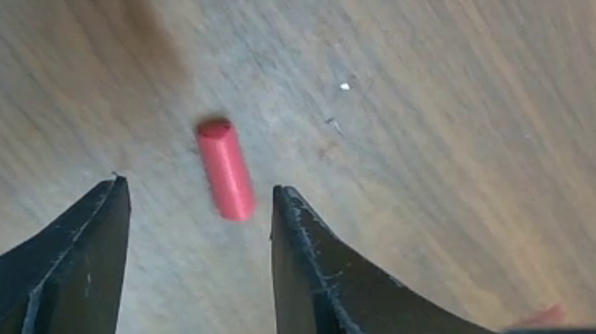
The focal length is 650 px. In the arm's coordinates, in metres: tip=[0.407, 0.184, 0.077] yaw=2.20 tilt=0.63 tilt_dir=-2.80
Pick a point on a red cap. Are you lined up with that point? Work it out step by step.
Red cap: at (227, 168)
Where the gripper would land if lowered vertically: (165, 123)
Gap right in the picture ≈ 0.018 m
Gap up in the picture ≈ -0.014 m
Picture right, in the arm's axes = (cos(yaw), sin(yaw)) = (cos(2.20), sin(2.20)) = (-0.589, 0.808)
Picture up, in the arm's axes = (-sin(yaw), cos(yaw)) = (-0.808, -0.589)
Move = gap right × picture right + gap up × picture up = 0.018 × (-0.589, 0.808) + (-0.014) × (-0.808, -0.589) = (0.001, 0.023) m
New position = tip + move = (0.407, 0.184) + (0.001, 0.023) = (0.408, 0.207) m
Distance to move = √(0.001² + 0.023²) = 0.023 m
Lined up (within 0.02 m)? 0.023 ≥ 0.02, so no
